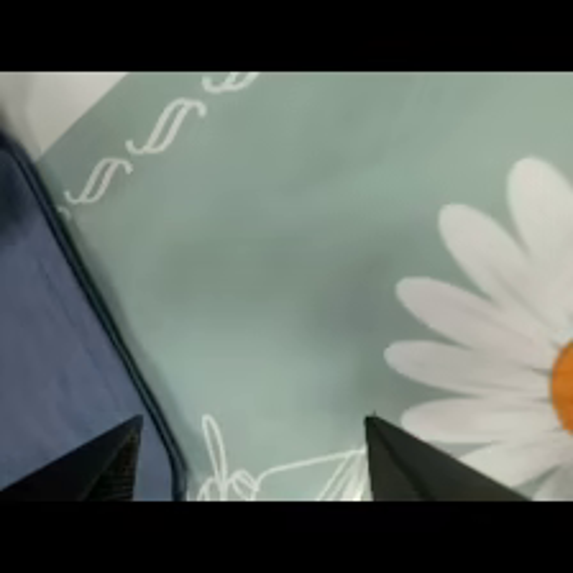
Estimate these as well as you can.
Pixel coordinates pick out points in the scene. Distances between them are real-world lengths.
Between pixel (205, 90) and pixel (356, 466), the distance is 13.5 cm.
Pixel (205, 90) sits 18.0 cm from the camera.
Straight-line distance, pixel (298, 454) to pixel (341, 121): 11.9 cm.
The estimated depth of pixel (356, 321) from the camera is 18.4 cm.
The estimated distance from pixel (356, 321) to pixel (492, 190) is 5.6 cm.
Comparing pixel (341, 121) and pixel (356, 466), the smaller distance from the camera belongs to pixel (341, 121).
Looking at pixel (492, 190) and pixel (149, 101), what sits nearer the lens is pixel (492, 190).
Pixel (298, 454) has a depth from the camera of 21.8 cm.
